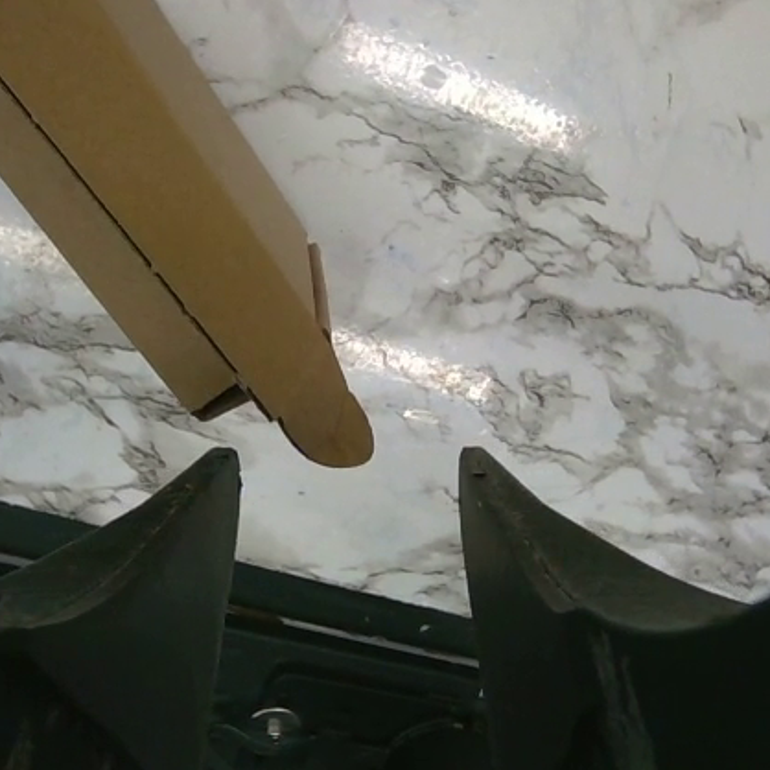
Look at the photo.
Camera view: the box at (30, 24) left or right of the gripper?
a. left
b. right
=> a
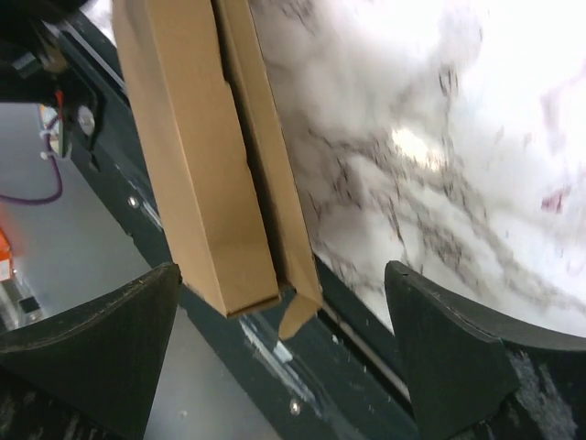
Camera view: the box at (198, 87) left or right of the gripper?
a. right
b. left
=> b
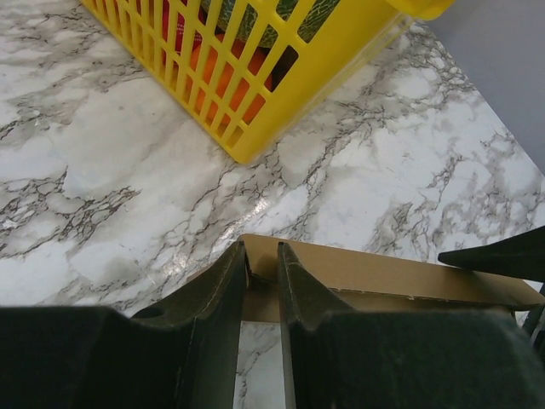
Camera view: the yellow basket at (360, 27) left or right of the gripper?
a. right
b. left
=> a
